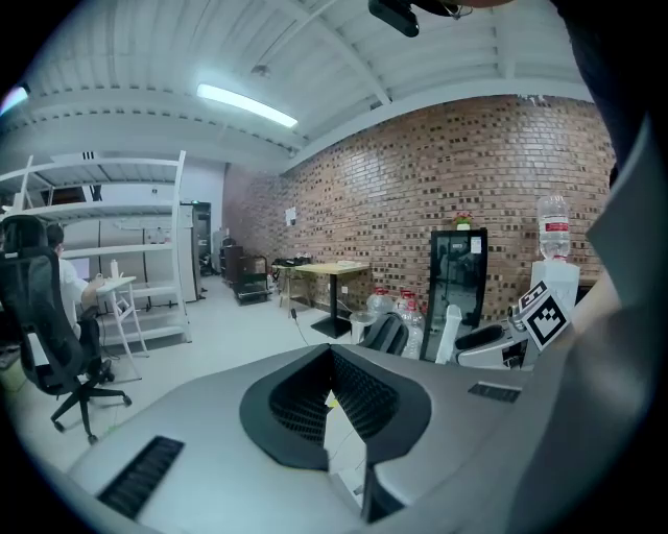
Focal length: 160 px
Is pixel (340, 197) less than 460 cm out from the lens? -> yep
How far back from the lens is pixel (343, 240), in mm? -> The camera is 2029 mm from pixel (343, 240).
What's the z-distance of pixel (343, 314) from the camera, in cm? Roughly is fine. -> 208 cm.
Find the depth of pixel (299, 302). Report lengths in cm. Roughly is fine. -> It's roughly 265 cm from the lens.
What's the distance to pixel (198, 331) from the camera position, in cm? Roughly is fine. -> It's 150 cm away.
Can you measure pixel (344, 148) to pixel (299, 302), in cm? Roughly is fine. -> roughly 251 cm
